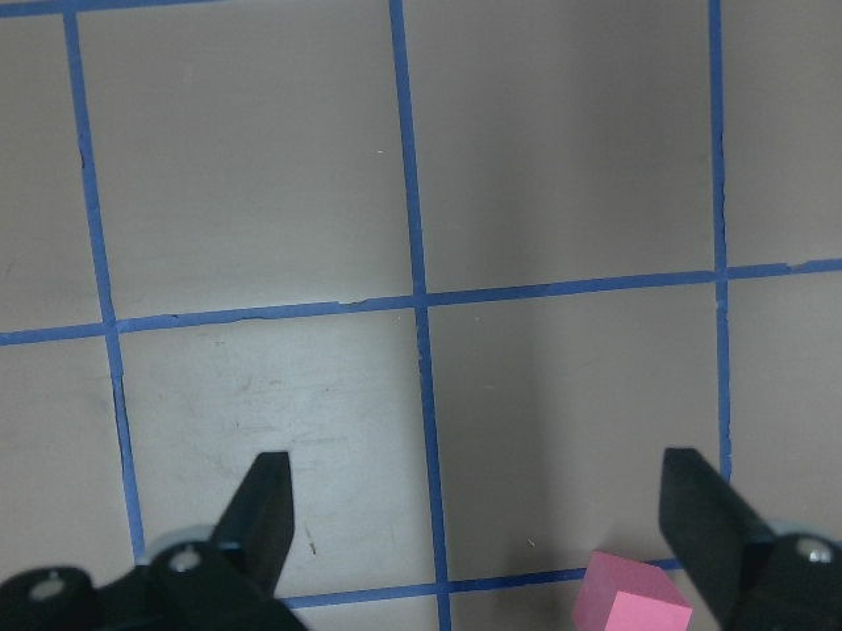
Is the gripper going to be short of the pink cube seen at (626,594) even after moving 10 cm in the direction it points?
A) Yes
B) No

A) Yes

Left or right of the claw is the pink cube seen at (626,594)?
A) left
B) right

B) right

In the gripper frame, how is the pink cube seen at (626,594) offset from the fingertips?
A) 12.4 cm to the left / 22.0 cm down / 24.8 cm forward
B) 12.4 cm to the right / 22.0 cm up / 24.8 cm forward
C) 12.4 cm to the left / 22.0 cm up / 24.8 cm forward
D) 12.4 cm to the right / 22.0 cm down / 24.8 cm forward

D) 12.4 cm to the right / 22.0 cm down / 24.8 cm forward

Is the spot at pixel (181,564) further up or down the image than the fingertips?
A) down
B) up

A) down

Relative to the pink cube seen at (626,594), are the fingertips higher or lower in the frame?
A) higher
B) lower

A) higher

